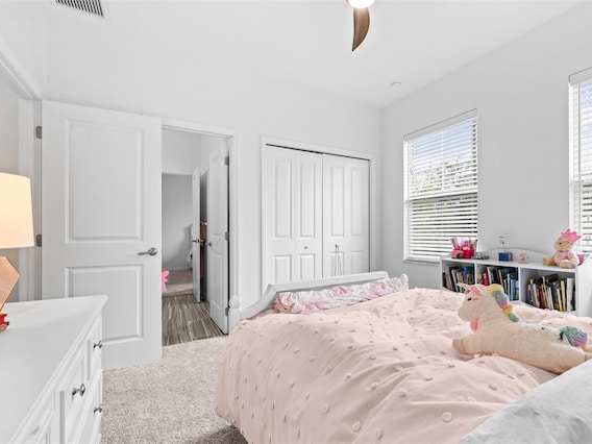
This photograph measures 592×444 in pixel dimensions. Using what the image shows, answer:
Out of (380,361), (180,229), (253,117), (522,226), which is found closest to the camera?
(380,361)

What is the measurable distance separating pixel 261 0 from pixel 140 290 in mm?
2468

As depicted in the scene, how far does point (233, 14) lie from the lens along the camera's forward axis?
8.22ft

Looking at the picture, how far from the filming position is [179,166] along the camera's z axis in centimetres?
614

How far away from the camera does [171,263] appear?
746 cm

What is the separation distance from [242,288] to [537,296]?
8.55ft

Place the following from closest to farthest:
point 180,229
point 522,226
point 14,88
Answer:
point 14,88
point 522,226
point 180,229

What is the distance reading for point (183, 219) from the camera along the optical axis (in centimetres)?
766

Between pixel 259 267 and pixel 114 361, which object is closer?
pixel 114 361

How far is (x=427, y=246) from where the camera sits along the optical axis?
143 inches

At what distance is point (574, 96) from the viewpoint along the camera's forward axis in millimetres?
2385

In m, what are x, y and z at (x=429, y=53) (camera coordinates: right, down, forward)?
(1.29, -1.62, 2.97)

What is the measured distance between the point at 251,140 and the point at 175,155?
3304 mm

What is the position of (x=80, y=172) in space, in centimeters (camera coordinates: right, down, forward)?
(-168, -39, 254)

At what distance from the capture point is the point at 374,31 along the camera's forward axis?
2657 millimetres

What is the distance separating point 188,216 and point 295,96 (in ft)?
16.3

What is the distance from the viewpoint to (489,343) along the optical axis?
1.01 meters

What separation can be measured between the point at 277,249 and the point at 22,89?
2448mm

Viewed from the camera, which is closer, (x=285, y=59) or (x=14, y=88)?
(x=14, y=88)

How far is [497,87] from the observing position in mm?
2882

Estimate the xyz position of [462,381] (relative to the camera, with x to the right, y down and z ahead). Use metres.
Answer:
(0.42, 0.41, 0.78)

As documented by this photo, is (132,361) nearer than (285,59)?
Yes

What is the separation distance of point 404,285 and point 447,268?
1.00m
